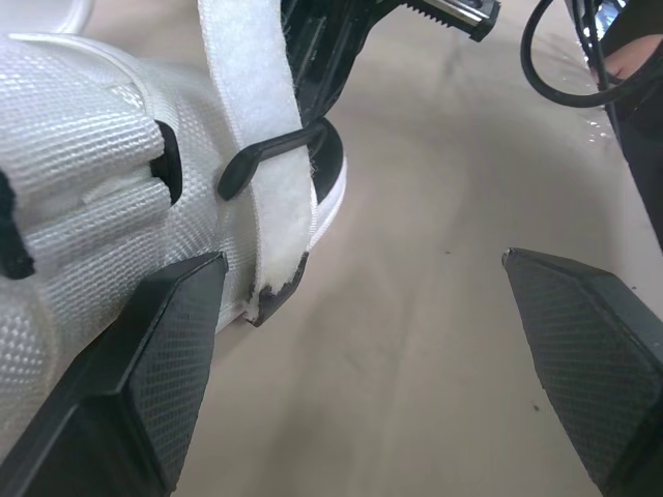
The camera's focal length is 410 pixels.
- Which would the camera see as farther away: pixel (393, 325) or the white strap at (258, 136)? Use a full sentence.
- Of the pair pixel (393, 325) and the white strap at (258, 136), the one farther out is pixel (393, 325).
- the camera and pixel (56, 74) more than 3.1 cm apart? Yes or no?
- Yes
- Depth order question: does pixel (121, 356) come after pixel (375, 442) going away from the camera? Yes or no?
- No
